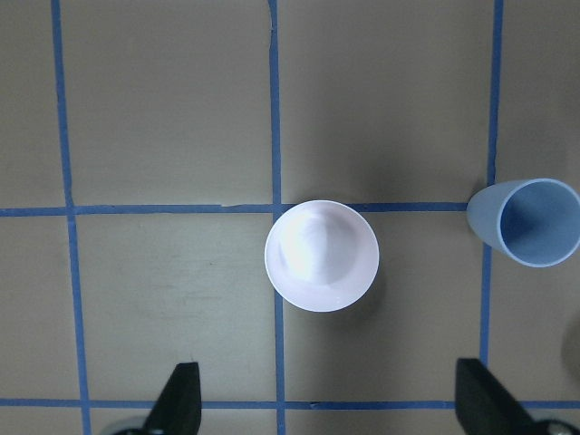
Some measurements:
distance from camera to the spot at (498,182) (millimetres): 471
the spot at (1,297) depth from viewpoint (millimetres): 502
camera-to-spot at (64,66) distance (millimetres): 469
camera depth of the spot at (356,120) (millimetres): 468
depth at the spot at (307,409) (millimetres): 507
point-to-point distance the spot at (498,182)–the spot at (1,297) (millimetres): 597
distance camera to the spot at (183,286) (millimetres): 495
camera-to-spot at (89,397) distance (millimetres): 513
